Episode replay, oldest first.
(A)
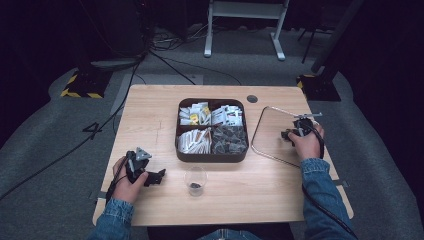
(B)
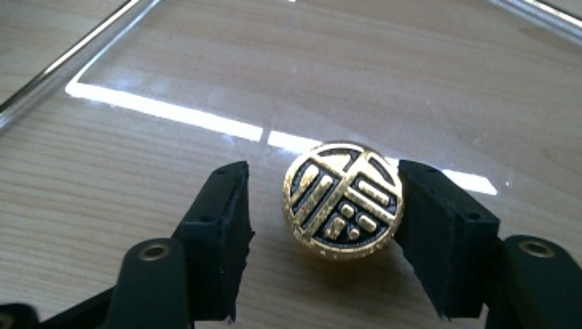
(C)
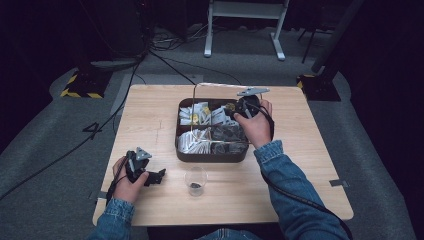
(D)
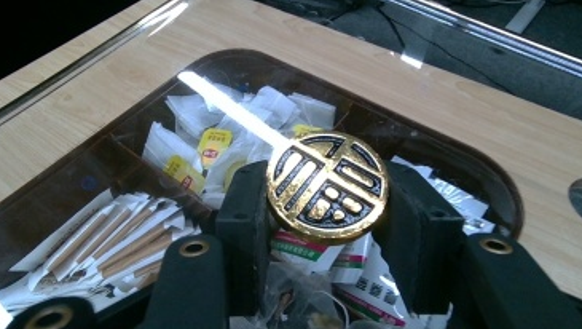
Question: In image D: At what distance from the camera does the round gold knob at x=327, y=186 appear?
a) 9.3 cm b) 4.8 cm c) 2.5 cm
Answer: a) 9.3 cm

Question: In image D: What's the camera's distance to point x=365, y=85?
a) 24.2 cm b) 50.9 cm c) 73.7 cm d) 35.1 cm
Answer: d) 35.1 cm

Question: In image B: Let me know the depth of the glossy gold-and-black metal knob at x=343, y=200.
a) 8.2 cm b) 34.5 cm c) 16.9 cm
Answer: a) 8.2 cm

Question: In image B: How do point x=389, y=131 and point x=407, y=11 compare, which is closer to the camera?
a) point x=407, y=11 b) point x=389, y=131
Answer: b) point x=389, y=131

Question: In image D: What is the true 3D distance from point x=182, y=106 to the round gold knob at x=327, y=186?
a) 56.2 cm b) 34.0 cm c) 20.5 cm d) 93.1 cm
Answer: c) 20.5 cm

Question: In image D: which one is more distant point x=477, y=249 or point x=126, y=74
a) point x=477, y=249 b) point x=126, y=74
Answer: b) point x=126, y=74

